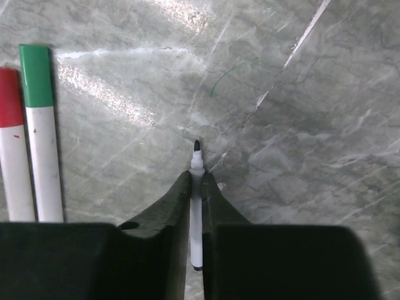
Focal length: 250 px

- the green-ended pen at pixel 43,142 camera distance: 5.5 inches
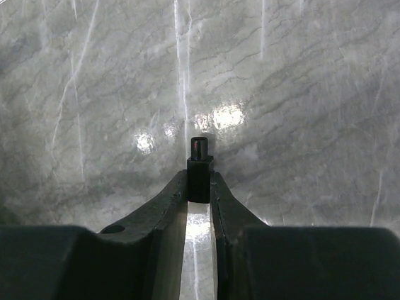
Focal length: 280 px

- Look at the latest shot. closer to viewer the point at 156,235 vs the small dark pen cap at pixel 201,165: The point at 156,235
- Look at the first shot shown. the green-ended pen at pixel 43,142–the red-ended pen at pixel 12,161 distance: 1.1 inches
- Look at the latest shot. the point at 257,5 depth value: 5.0 inches
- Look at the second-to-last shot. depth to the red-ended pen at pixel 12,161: 5.9 inches
